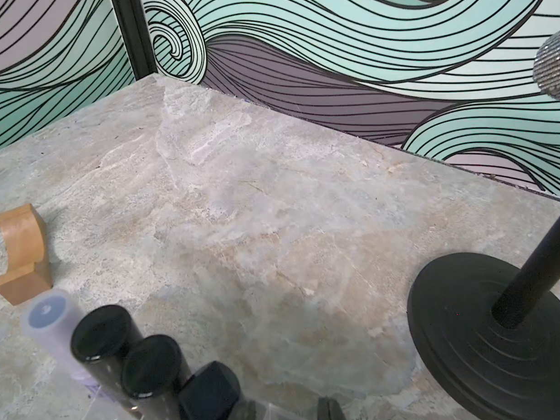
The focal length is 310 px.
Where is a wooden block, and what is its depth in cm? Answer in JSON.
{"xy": [27, 280], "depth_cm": 20.1}
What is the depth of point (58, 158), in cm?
29.4
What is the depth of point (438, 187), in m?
0.284
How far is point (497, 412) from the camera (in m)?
0.170
